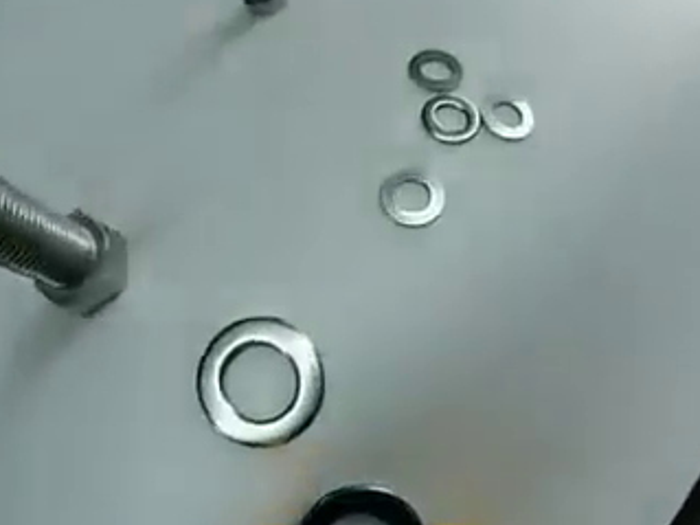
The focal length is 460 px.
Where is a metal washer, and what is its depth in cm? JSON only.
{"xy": [273, 332], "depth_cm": 13.1}
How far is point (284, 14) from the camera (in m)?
0.147
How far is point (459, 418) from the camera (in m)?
0.128
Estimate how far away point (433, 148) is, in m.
0.139
